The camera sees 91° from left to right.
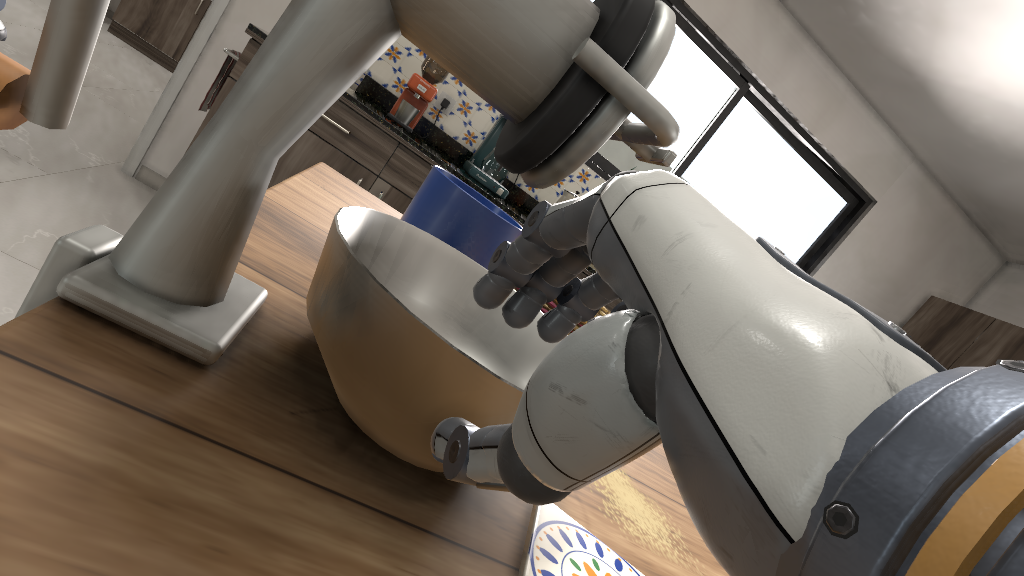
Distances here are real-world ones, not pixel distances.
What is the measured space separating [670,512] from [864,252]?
3422 mm

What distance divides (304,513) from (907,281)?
13.317 feet

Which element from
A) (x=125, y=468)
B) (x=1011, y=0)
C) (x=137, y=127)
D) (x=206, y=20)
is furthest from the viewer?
(x=137, y=127)

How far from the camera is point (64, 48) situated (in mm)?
194

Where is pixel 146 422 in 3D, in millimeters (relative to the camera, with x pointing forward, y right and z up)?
(179, -131, -48)

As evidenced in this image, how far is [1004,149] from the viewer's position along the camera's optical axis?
2.42 m

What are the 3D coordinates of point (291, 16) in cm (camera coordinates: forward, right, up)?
(20.5, -9.0, 11.1)

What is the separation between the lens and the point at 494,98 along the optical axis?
0.757 feet

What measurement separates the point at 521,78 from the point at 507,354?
0.685 feet

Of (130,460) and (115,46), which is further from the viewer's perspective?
(115,46)

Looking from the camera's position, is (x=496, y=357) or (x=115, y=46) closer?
(x=496, y=357)

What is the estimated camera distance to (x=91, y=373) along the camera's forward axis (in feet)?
0.60

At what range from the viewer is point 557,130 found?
0.685 feet

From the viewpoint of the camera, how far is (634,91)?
0.635ft

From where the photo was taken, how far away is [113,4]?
463.0cm

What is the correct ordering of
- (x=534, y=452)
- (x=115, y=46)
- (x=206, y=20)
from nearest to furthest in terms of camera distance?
(x=534, y=452) < (x=206, y=20) < (x=115, y=46)

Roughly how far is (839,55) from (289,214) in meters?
3.09

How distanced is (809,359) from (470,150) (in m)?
2.55

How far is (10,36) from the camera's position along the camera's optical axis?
279.1 cm

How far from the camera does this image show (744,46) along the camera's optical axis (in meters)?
2.58

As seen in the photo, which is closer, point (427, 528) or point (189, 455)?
point (189, 455)

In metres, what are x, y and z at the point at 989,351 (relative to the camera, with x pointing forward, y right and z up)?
(2.874, 2.740, -0.364)

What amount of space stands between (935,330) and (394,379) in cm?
403.4
